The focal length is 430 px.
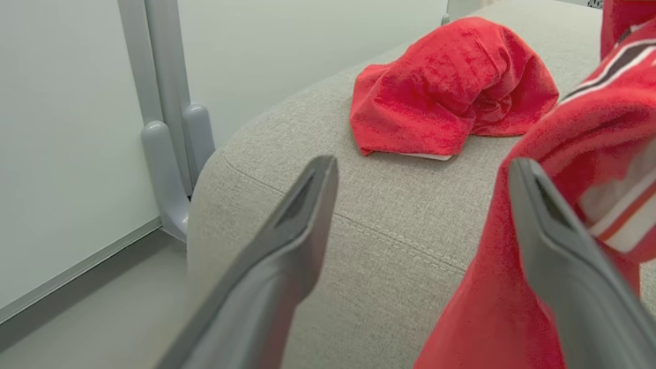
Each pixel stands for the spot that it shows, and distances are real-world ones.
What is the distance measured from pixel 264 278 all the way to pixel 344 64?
960 mm

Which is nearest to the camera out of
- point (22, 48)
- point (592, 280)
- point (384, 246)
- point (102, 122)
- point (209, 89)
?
point (592, 280)

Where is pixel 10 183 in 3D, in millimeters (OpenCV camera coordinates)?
(-370, -2, 569)

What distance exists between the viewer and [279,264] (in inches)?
3.35

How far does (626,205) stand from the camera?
0.122 m

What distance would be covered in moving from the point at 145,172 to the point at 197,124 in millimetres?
107

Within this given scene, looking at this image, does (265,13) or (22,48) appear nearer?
(22,48)

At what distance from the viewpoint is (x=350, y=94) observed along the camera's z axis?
488 millimetres

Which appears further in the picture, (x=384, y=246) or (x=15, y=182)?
(x=15, y=182)

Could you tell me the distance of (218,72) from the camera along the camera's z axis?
741mm

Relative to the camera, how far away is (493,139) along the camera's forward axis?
1.281 ft

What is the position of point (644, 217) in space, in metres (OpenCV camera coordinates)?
(0.099, 0.011, 0.119)

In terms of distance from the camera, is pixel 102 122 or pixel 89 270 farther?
pixel 89 270

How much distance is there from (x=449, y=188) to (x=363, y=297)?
0.112m

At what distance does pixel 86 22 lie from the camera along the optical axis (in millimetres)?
566

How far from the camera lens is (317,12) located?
2.845 feet

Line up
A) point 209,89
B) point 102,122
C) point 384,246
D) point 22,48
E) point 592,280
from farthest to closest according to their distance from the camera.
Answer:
point 209,89 > point 102,122 > point 22,48 > point 384,246 > point 592,280

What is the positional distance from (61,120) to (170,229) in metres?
0.240

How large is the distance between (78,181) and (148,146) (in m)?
0.101

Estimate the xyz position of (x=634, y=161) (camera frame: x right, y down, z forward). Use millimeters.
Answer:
(95, -7, 118)

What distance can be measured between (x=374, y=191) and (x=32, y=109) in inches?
17.14

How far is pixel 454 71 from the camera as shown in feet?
1.100

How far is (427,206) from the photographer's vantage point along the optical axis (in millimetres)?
341
